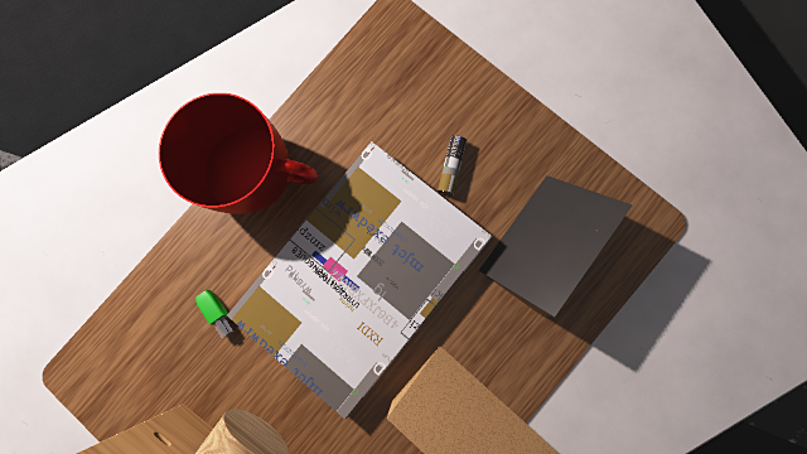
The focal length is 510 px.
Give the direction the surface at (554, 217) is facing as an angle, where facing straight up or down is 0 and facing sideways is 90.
about 43 deg
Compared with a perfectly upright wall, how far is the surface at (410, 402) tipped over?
about 45 deg
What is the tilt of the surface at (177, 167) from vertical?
about 2 deg
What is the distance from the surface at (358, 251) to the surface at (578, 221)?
about 17.9 centimetres
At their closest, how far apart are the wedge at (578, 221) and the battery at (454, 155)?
about 5.6 centimetres
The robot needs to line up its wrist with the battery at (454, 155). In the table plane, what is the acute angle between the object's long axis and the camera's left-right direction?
about 75 deg
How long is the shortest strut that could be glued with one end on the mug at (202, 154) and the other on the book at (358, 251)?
about 1.4 centimetres
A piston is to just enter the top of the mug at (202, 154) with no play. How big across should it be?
about 8.7 centimetres
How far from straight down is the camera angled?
about 8 deg
